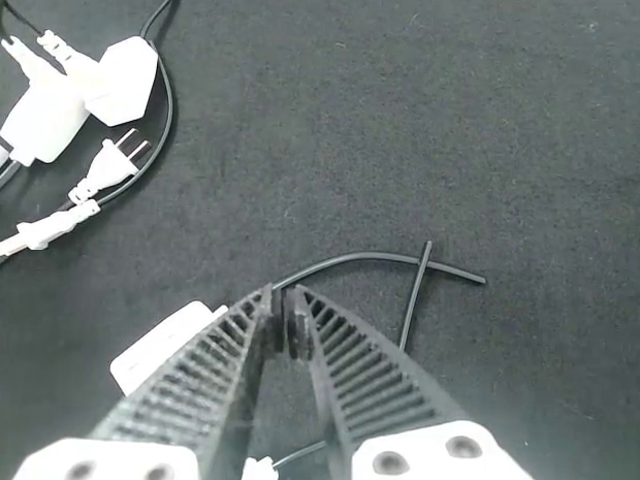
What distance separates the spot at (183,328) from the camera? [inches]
Roughly 8.3 in
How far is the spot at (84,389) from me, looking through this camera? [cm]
Roughly 22.5 cm
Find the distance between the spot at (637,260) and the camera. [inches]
Roughly 8.6 in
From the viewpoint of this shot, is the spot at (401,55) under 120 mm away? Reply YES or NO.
NO
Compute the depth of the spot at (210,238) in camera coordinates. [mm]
Roughly 245 mm
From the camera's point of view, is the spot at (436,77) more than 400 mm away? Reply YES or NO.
NO
